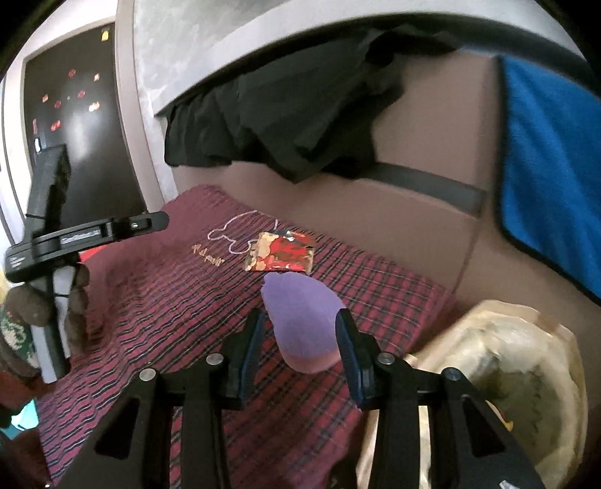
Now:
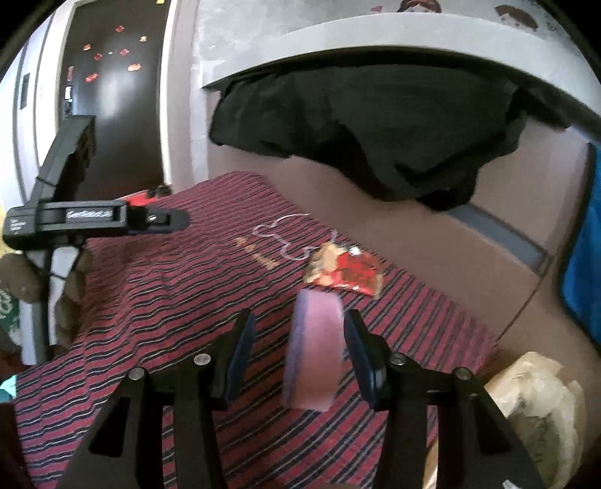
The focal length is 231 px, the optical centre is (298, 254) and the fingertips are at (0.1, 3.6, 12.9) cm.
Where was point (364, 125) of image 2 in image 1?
[263, 122]
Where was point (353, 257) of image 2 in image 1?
[286, 240]
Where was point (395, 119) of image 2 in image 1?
[284, 108]
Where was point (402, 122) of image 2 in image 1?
[289, 109]
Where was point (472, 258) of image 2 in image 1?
[399, 215]
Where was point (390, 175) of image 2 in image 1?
[291, 159]
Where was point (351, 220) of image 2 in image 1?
[288, 206]
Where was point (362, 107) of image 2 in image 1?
[259, 107]
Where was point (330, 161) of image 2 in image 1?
[258, 159]
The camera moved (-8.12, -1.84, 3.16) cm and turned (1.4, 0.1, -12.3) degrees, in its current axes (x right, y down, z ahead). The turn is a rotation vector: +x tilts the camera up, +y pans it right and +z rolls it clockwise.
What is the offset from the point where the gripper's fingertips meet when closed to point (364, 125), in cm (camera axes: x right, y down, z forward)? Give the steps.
In image 1: (263, 122)
Lens distortion: too large to triangulate
Estimated depth ≈ 21.4 cm
Right of the camera ≈ 7.1 cm
Down from the camera ≈ -13.9 cm
From the fingertips = (right, down, depth) - fingertips = (7.1, -13.9, 21.4) - (0.1, 3.6, 12.9) = (7.0, -17.5, 8.5) cm
Between the fingers? no
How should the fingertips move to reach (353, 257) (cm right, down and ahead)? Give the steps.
In image 1: (286, 240)
Lens distortion: small
Without the rotation = (286, 240) rotated by (-1.4, -0.1, 12.3) degrees = (288, 243)
Shift in x = 288 - 353 = -65 px
Pixels from centre = 288 - 298 = -10 px
Depth = (focal length * move right - pixels from centre * move ahead) / shift = (231 * (-8.12) - (-10) * 3.16) / (-65) = (-1875.72 - (-31.6)) / (-65) = -1844.12 / (-65) = 28.4 cm
Right of the camera = (x - centre x) * depth / focal length = (353 - 298) * 28.4 / 231 = 6.8 cm
Down from the camera = (y - centre y) * depth / focal length = (257 - 254) * 28.4 / 231 = 0.4 cm
From the fingertips = (right, down, depth) - fingertips = (6.8, 0.4, 28.4) - (0.1, 3.6, 12.9) = (6.7, -3.2, 15.5) cm
Between the fingers? no
